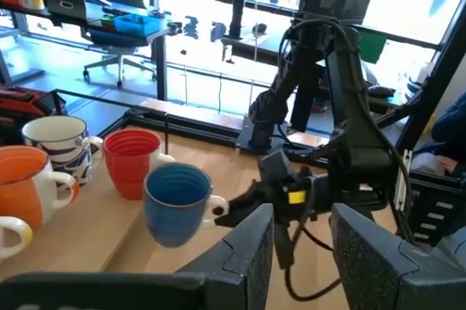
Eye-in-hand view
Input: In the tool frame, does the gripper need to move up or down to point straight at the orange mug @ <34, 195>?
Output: Down.
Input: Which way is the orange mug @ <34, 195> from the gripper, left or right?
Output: Left.
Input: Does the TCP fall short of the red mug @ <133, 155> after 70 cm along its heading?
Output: No.
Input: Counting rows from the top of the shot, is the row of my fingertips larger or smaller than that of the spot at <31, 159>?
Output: Larger.
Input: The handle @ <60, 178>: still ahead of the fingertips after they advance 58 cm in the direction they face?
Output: No.
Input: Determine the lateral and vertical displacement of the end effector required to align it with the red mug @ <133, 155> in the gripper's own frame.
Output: Left by 23.2 cm, then down by 8.7 cm.
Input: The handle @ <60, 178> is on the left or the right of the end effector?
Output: Left.
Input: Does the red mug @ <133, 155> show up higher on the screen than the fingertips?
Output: Yes.
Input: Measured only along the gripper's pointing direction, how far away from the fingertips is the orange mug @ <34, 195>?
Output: 24.8 cm.
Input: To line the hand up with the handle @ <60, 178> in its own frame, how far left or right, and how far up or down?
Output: Left by 31.3 cm, then down by 10.1 cm.
